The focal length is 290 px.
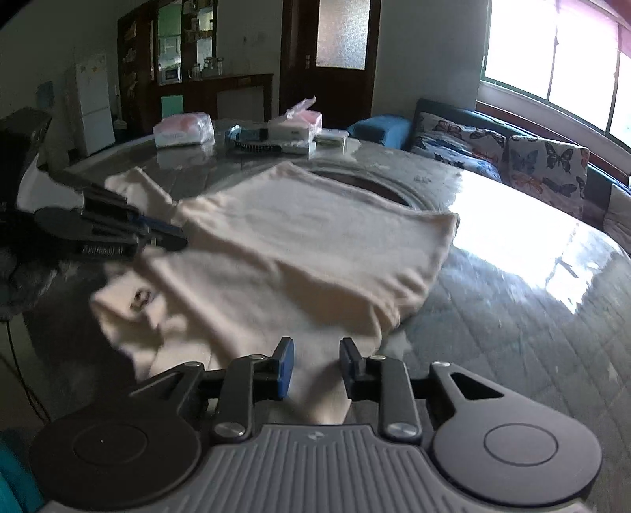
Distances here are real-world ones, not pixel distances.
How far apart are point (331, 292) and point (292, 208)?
16.8 cm

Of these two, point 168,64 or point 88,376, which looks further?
point 168,64

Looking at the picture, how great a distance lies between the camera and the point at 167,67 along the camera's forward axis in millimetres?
3165

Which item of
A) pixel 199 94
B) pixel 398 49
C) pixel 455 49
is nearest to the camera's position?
pixel 455 49

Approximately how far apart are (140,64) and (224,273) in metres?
4.660

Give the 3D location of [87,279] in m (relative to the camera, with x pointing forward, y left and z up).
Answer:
(0.233, 0.233, -0.006)

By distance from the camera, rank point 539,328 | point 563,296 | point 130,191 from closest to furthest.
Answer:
point 539,328, point 563,296, point 130,191

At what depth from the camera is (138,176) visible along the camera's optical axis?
1.343 feet

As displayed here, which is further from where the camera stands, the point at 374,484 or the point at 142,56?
the point at 142,56

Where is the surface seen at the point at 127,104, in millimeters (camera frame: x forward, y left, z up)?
(3212, 2833, 2550)

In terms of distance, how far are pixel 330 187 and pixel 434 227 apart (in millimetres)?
160

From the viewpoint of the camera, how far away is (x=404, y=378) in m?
0.080

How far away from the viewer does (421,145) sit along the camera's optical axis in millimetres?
1600

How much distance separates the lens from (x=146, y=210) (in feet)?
1.097

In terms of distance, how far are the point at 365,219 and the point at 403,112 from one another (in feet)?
6.606

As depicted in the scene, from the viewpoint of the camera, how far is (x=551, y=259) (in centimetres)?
31.2

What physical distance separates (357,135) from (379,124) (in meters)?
0.171

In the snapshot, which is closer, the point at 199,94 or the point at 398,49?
the point at 398,49

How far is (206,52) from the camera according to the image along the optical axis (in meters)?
2.448

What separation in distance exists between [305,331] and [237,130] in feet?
1.623

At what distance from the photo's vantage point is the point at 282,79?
2193 millimetres

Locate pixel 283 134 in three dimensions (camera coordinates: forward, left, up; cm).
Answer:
(54.2, 6.4, 27.9)

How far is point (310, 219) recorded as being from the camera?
1.096ft
